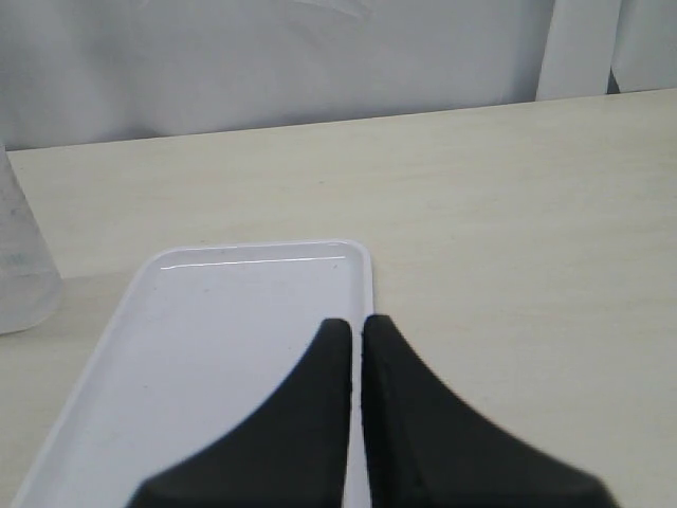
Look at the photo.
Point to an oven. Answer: This photo doesn't show any oven.
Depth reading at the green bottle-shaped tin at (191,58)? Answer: There isn't a green bottle-shaped tin in this view.
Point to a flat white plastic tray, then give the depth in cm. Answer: (242,318), 39.8 centimeters
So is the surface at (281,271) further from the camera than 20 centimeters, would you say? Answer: yes
